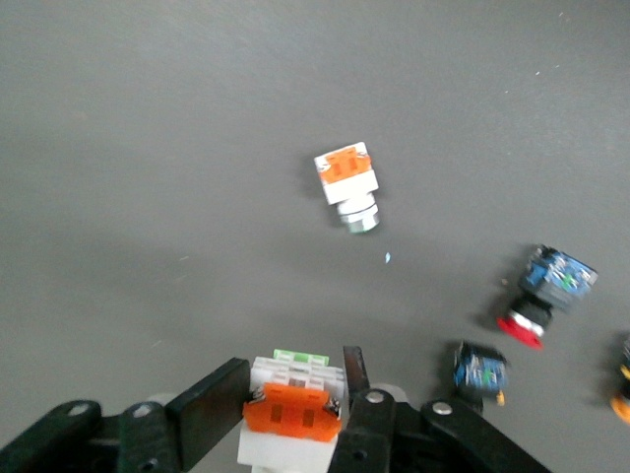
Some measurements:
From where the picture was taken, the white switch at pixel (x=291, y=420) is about 13.5 cm away.
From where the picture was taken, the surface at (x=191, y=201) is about 30.4 cm away.
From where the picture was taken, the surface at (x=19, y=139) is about 29.0 cm away.
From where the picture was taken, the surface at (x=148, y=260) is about 31.7 cm away.
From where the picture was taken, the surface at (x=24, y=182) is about 29.9 cm away.
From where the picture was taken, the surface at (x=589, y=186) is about 30.0 cm away.
